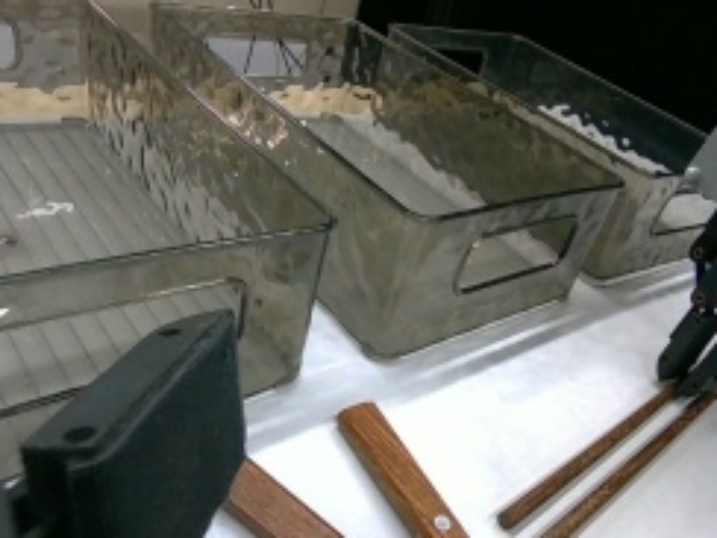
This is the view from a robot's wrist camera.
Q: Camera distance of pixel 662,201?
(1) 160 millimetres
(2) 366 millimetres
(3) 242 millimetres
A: (2) 366 millimetres
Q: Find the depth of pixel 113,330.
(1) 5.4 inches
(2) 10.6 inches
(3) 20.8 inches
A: (2) 10.6 inches
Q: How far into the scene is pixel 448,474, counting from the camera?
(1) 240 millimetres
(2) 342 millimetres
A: (1) 240 millimetres
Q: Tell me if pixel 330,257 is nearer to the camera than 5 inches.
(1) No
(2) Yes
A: (1) No
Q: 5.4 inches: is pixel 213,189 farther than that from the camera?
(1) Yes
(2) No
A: (1) Yes
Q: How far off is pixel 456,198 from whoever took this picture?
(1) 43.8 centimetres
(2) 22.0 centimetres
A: (1) 43.8 centimetres
